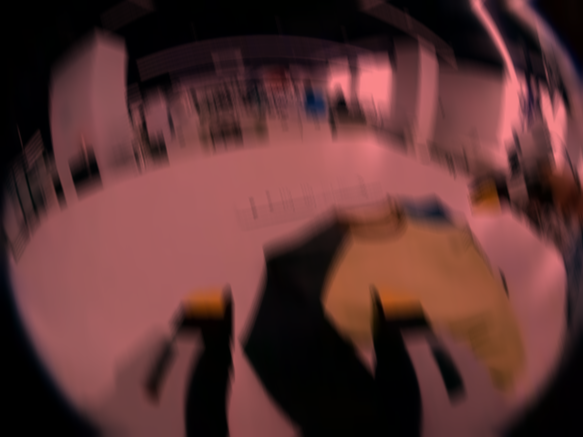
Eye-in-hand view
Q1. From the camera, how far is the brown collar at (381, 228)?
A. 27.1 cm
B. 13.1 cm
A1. A. 27.1 cm

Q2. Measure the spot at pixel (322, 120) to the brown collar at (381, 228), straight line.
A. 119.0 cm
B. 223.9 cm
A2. B. 223.9 cm

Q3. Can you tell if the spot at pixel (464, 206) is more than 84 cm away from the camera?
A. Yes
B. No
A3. B. No

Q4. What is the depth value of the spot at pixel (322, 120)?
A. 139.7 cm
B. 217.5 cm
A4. B. 217.5 cm

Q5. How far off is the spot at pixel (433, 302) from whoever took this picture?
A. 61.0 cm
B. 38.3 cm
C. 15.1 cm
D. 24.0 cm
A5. C. 15.1 cm

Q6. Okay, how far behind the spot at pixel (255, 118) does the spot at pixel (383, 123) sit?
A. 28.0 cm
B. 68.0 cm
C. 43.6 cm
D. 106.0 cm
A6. C. 43.6 cm

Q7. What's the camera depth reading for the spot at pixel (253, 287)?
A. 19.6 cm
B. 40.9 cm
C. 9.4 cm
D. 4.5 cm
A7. A. 19.6 cm

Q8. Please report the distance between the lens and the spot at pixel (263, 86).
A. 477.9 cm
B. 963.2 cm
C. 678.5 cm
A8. A. 477.9 cm

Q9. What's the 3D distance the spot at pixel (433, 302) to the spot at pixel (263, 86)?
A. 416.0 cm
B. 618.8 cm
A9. B. 618.8 cm

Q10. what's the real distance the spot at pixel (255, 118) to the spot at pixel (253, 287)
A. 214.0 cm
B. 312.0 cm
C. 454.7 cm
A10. A. 214.0 cm

